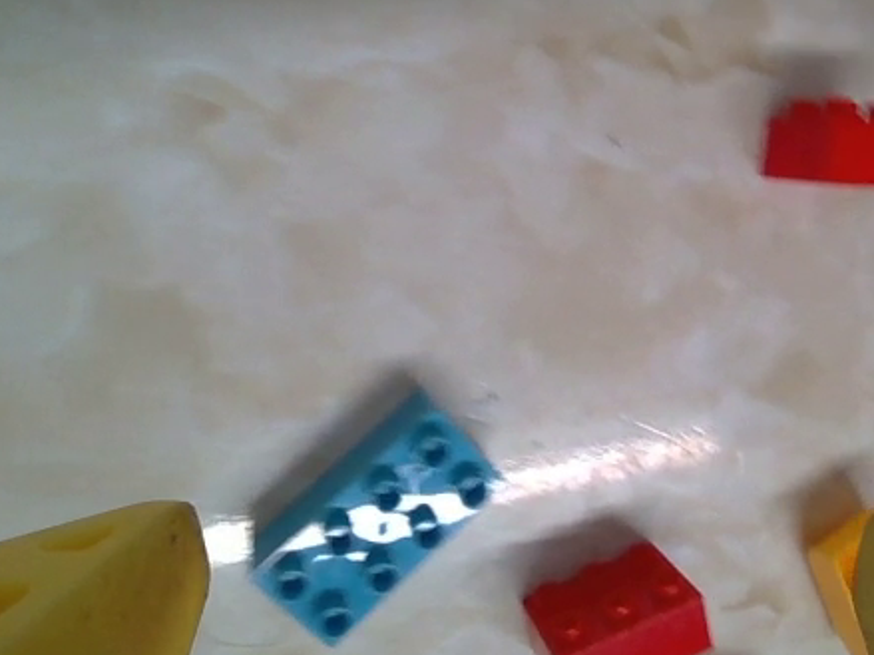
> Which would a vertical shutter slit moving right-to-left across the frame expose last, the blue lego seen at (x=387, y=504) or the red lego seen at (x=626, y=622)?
the blue lego
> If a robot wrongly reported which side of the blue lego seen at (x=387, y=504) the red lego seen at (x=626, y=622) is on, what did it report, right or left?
left
